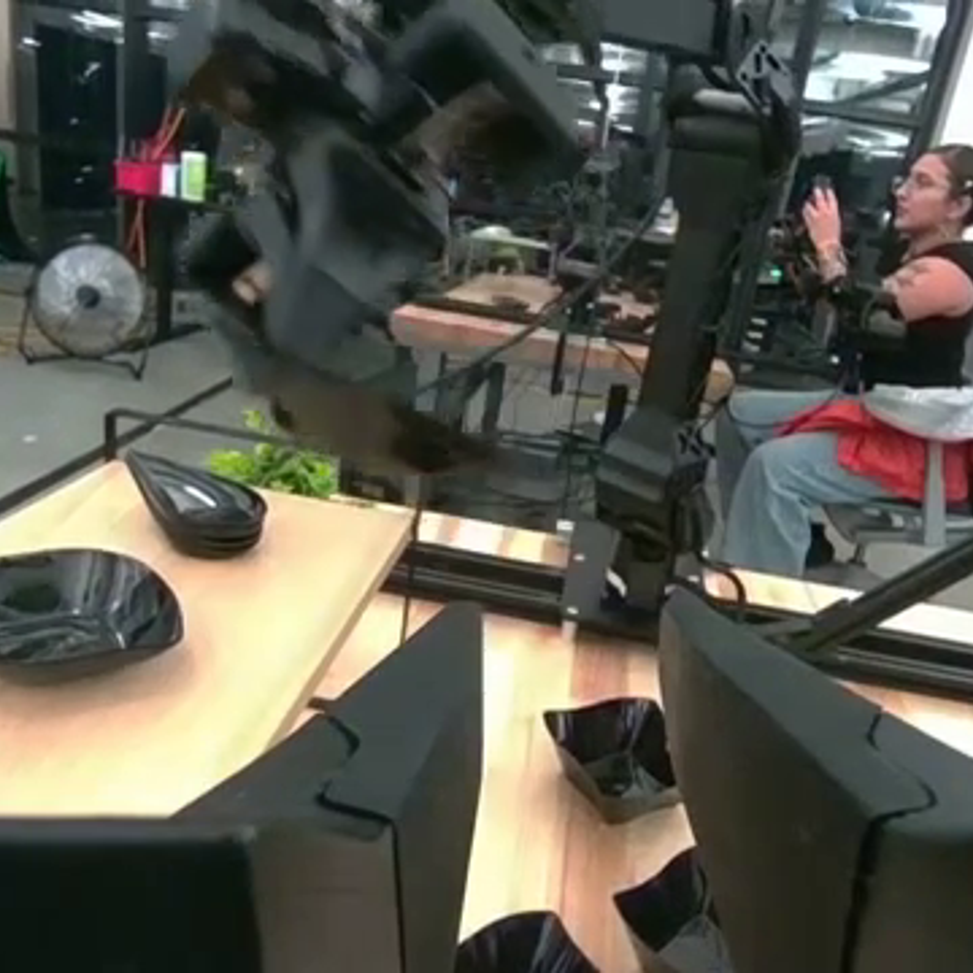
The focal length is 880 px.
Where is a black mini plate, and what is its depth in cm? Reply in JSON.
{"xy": [50, 617], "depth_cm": 34.4}
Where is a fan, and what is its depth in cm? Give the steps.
Position in the image: (87, 295)
Edges: (29, 301), (148, 296)
Size in the image = √((148 − 29)² + (301 − 296)²) = 119 px
True size ≈ 49.1 cm
Depth = focal length × true size / size in the image = 880 × 49.1 / 119 = 363.1 cm
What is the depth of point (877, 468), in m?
1.974
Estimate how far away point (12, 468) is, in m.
2.879
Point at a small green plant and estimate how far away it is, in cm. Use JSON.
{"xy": [271, 468], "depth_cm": 58.3}
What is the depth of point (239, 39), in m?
0.311
